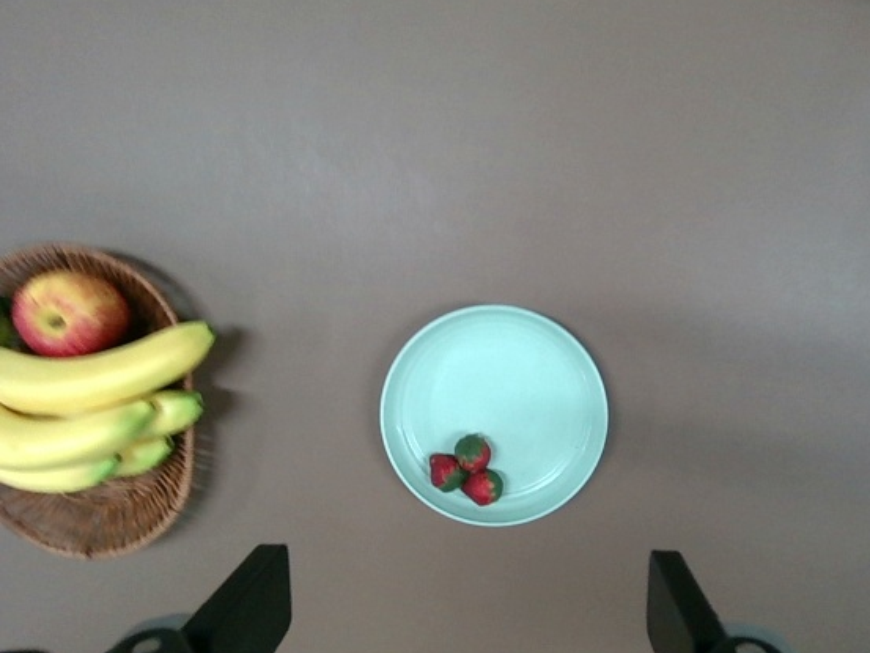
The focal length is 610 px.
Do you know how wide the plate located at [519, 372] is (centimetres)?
19.9 cm.
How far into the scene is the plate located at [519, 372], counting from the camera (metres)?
0.547 m.
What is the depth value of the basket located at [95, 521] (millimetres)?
559 mm.
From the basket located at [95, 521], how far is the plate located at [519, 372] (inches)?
16.4 in.
